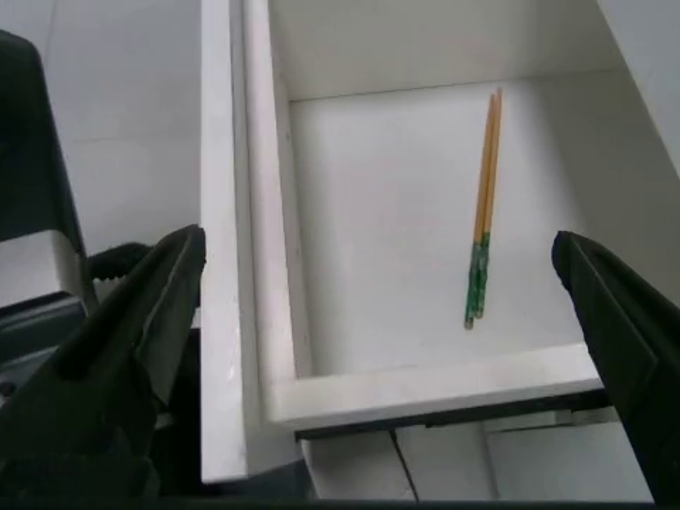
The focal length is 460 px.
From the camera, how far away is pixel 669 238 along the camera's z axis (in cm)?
39.1

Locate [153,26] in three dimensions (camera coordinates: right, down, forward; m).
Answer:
(-0.437, -0.537, 1.086)

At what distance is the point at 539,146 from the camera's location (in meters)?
0.437

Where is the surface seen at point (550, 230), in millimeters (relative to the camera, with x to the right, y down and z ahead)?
(184, -22, 403)

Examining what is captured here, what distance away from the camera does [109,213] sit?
2.975 ft

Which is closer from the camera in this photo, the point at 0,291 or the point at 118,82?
the point at 0,291

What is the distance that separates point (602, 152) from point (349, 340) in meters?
0.296

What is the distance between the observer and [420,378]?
22.9 cm

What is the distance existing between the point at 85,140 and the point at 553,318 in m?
0.975

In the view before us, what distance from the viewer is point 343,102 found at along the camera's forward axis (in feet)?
1.482

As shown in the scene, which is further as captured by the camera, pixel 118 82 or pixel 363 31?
pixel 118 82

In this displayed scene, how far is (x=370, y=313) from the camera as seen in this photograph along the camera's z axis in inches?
14.95

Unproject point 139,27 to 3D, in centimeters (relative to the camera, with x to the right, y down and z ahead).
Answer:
(-47.2, -53.6, 108.9)

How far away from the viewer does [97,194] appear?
3.035 feet

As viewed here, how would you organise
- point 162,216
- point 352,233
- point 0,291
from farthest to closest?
point 162,216, point 352,233, point 0,291

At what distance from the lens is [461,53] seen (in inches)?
15.96

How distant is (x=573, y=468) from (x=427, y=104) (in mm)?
341

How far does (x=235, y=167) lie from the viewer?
0.825 ft

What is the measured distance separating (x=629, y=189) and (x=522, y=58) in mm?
153

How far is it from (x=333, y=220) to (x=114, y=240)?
63.6 centimetres

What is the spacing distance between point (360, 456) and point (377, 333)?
21.1 cm

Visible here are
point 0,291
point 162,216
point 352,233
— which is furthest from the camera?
point 162,216

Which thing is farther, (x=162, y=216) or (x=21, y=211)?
(x=162, y=216)
